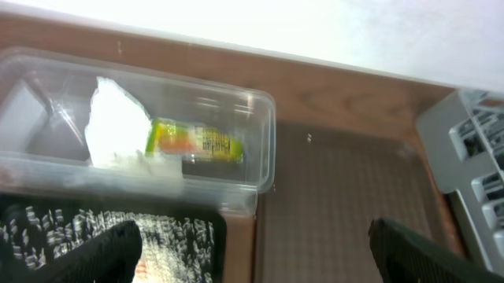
what sideways move puts the gripper in line with the crumpled white napkin at (114, 125)? I need it in centimetres.
left 18.8
Forward gap along the gripper's pointing direction between gripper tips and the crumpled white napkin at (114, 125)? I need it in centimetres.
24.7
